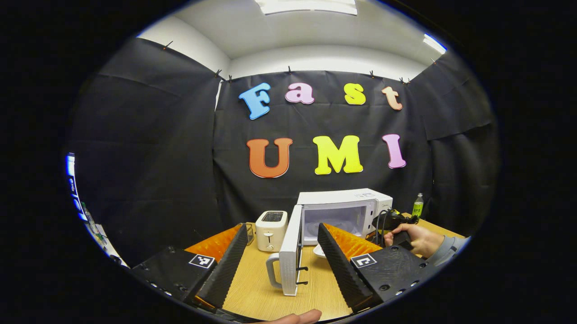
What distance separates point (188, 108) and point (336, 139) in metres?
1.04

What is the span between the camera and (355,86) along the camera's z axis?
0.96 meters

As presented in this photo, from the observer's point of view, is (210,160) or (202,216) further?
(210,160)

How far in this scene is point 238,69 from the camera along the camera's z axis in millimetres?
1104

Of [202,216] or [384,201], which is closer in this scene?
[384,201]

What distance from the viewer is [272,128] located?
0.99m

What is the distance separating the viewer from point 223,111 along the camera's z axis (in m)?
0.96

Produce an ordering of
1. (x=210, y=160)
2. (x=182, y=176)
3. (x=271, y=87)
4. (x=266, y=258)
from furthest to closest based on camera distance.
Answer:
1. (x=271, y=87)
2. (x=210, y=160)
3. (x=182, y=176)
4. (x=266, y=258)

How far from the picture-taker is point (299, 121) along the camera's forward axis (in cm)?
98.4

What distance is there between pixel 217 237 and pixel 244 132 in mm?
965

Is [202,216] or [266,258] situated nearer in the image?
[266,258]

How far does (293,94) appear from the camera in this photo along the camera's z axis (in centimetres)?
100.3

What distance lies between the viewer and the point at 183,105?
0.68 meters

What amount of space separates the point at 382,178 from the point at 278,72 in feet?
4.23

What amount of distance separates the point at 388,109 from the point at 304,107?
0.73 meters

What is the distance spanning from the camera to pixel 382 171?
33.76 inches

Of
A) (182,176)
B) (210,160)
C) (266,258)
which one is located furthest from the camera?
(210,160)

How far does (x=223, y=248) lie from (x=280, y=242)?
1.578 ft

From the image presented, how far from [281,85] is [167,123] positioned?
2.986 feet

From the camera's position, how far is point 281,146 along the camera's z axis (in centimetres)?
96.3

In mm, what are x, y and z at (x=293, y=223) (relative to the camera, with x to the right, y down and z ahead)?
(18, 172, 337)

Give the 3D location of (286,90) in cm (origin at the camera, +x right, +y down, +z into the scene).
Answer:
(0.1, -67.0, 101.0)

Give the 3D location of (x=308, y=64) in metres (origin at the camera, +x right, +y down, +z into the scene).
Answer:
(0.212, -1.080, 1.051)
